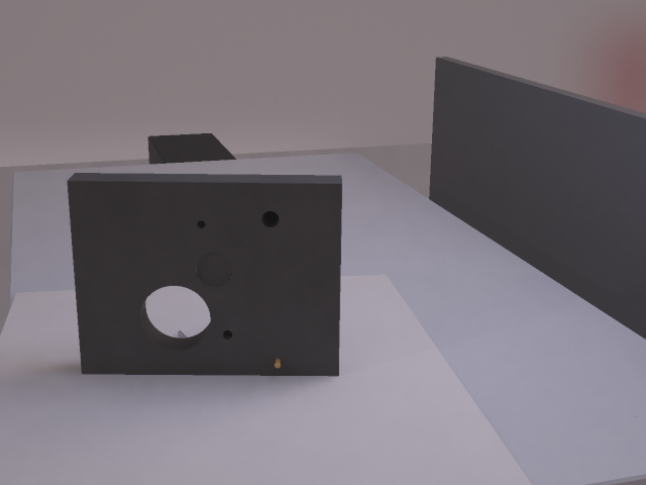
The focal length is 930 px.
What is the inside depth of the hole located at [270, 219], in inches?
0.8
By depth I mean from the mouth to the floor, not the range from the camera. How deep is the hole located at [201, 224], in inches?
0.3
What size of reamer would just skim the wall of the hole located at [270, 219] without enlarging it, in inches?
0.5
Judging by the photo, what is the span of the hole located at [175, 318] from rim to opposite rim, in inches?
2.1
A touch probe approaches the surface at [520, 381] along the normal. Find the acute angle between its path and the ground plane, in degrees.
90
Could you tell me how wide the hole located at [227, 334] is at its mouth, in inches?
0.3
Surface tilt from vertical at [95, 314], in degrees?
0
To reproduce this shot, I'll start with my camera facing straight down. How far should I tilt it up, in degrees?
72
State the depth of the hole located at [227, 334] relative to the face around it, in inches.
0.3
